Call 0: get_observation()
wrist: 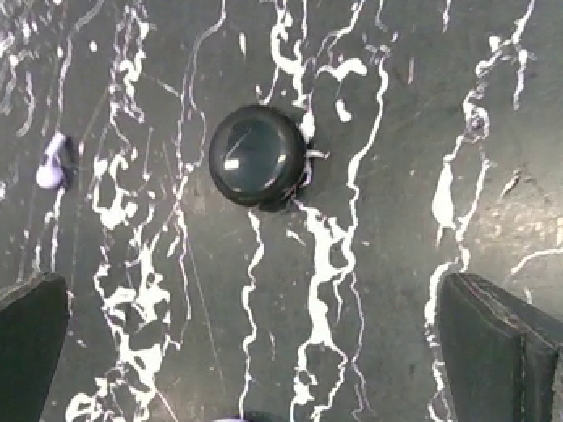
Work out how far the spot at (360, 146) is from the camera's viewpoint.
29.5 cm
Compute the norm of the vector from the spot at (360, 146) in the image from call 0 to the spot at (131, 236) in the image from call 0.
13.6 cm
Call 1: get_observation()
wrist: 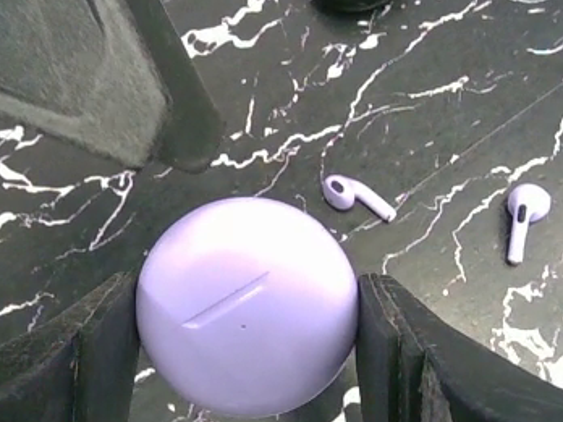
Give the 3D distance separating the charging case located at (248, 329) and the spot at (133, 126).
4.7 cm
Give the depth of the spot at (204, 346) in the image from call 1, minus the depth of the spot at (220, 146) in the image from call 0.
-17.7 cm
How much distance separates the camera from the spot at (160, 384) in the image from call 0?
32.7 cm
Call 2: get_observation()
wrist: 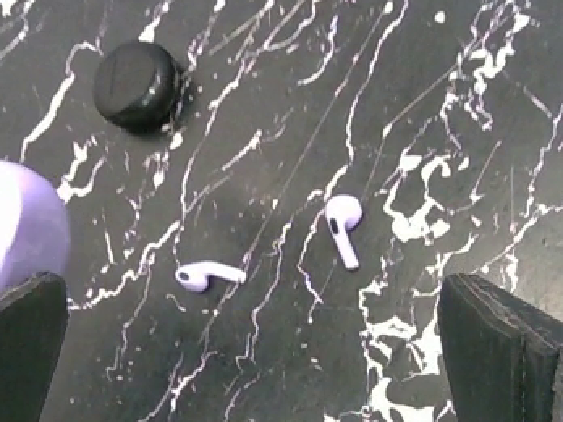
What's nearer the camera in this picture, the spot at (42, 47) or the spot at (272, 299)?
the spot at (272, 299)
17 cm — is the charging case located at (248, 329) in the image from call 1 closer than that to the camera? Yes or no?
yes
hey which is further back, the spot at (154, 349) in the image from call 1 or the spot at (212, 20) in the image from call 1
the spot at (212, 20) in the image from call 1
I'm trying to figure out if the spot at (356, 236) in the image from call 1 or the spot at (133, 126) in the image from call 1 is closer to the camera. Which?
the spot at (133, 126) in the image from call 1
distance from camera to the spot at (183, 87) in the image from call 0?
34.3 cm
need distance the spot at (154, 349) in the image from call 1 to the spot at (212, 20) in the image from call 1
22.1 cm
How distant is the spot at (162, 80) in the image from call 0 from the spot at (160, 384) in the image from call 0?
16.3 cm
